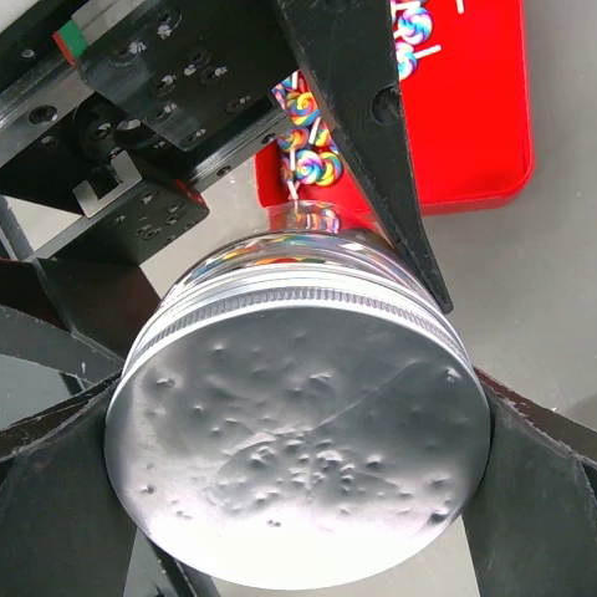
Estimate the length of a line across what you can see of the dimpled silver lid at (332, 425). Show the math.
True size ≈ 8.0 cm
Opposite edges: (107, 425), (489, 425)
Apparent size = 489 - 107 = 382 px
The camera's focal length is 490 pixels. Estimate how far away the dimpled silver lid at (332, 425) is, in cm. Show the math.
Distance from the camera = focal length * true size / apparent size = 490 * 8.0 / 382 = 10.3 cm
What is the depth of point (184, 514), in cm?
11.1
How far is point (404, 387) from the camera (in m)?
0.097
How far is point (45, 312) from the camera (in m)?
0.132
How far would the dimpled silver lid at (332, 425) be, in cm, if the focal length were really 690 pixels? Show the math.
Distance from the camera = focal length * true size / apparent size = 690 * 8.0 / 382 = 14.5 cm
